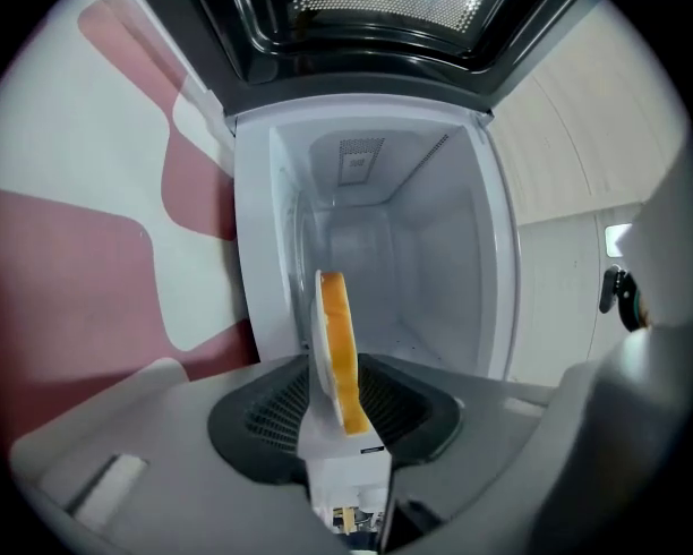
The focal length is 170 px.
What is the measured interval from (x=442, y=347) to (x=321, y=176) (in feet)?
0.99

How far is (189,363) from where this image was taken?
6.8 centimetres

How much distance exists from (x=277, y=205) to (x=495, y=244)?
0.584 ft

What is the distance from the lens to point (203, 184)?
89 mm

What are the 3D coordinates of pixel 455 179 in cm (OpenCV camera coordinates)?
(11.4, -10.0, 14.5)

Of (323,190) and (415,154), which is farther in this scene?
(323,190)

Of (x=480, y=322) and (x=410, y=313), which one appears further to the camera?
(x=410, y=313)

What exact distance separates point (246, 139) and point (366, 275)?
1.054 ft

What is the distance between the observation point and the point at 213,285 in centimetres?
10.0

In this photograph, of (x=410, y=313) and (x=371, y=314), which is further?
(x=371, y=314)

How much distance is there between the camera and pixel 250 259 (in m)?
0.11

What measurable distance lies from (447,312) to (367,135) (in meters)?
0.22

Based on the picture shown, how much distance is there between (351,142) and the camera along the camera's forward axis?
6.35 inches

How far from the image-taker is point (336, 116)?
0.342 ft

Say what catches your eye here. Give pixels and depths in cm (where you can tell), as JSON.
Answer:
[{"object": "bread slice", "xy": [339, 339], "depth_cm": 12.1}, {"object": "white plate", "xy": [315, 329]}]

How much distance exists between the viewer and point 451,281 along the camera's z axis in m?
0.19

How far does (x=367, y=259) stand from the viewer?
37.4 cm

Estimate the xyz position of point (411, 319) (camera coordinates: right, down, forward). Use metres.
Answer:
(0.128, 0.084, 0.323)
